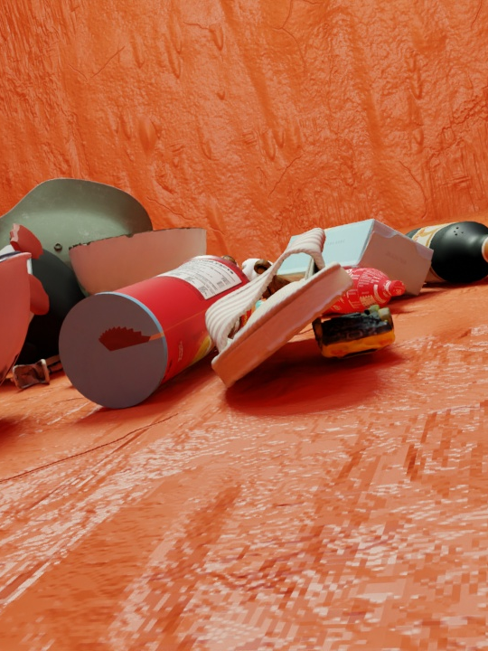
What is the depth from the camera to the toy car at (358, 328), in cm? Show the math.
Edges: (316, 341), (393, 323)
Actual size across the view ≈ 5.3 cm
Size in pixels = √((393 − 316)² + (341 − 323)²) = 79 px
Focal length ≈ 830 px
Distance from the camera = focal length × actual size ÷ size in pixels = 830 × 5.3 ÷ 79 = 55.7 cm
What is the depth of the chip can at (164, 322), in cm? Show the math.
Edges: (72, 385), (238, 266)
Actual size across the view ≈ 16.3 cm
Size in pixels = √((238 − 72)² + (385 − 266)²) = 204 px
Distance from the camera = focal length × actual size ÷ size in pixels = 830 × 16.3 ÷ 204 = 66.3 cm
